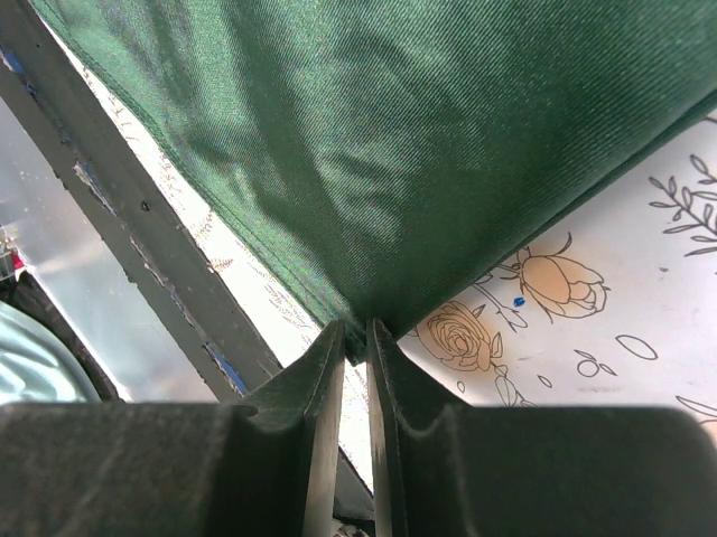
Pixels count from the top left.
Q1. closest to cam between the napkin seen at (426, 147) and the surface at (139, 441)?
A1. the surface at (139, 441)

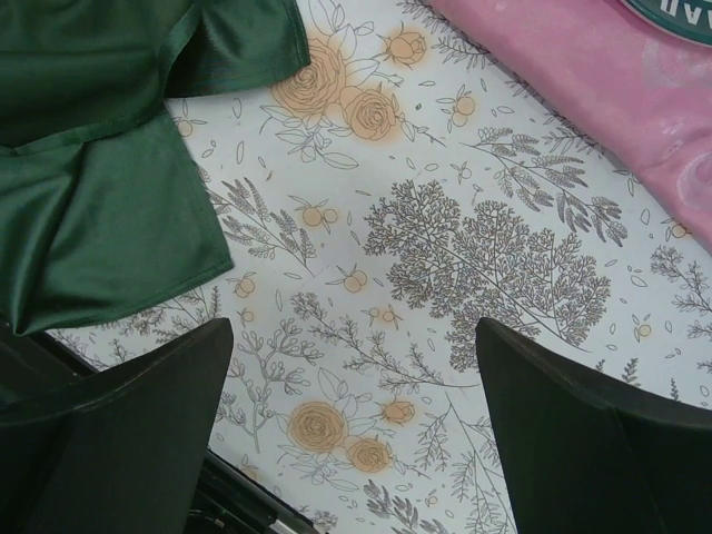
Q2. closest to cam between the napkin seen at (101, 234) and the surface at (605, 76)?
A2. the surface at (605, 76)

